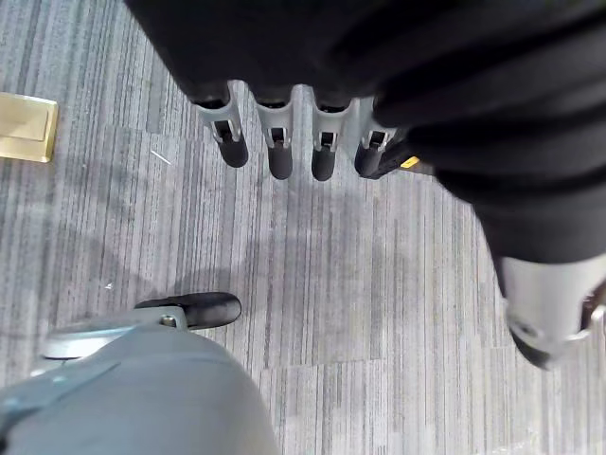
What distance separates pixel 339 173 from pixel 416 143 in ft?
2.256

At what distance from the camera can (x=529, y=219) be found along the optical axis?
70mm

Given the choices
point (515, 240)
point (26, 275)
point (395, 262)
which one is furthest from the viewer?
point (395, 262)

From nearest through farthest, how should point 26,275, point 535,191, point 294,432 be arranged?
1. point 535,191
2. point 26,275
3. point 294,432

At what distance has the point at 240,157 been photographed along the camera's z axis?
0.182m

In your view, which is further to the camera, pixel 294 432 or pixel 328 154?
pixel 294 432

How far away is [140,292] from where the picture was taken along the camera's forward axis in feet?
1.950

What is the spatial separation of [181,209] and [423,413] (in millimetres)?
785

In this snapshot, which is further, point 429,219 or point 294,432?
point 429,219

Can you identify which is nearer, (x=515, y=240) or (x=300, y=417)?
(x=515, y=240)

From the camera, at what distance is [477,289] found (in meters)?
0.856

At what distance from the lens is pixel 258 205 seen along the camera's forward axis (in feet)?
2.219

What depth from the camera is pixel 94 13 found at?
60.6cm

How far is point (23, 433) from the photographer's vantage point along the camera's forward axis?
15.4 centimetres

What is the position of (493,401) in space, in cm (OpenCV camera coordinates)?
(53.7, 45.2, 83.9)

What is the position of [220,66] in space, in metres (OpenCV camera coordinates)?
(-0.021, -0.044, 0.073)

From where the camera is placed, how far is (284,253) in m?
0.685

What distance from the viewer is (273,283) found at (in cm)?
67.1

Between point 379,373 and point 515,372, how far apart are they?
1.536ft

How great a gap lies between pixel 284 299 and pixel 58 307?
0.432 metres

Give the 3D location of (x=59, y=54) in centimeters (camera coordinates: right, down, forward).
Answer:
(-49.2, -37.8, 58.1)

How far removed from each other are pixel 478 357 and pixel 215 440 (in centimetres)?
88.4

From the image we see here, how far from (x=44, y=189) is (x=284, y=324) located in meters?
0.545
